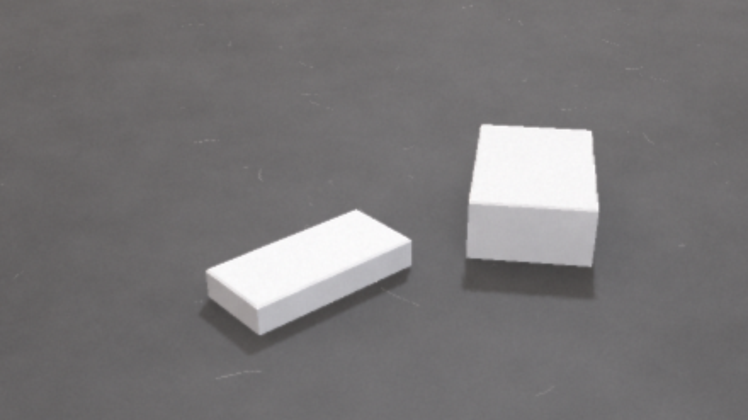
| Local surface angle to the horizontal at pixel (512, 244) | 90° |
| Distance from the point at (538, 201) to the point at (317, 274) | 8.3 cm |
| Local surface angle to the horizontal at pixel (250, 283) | 0° |
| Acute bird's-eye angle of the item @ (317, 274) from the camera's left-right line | 40° |
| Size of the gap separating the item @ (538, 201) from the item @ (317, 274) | 2.1 cm |
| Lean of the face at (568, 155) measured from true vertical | 90° |
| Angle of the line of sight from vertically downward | 62° |
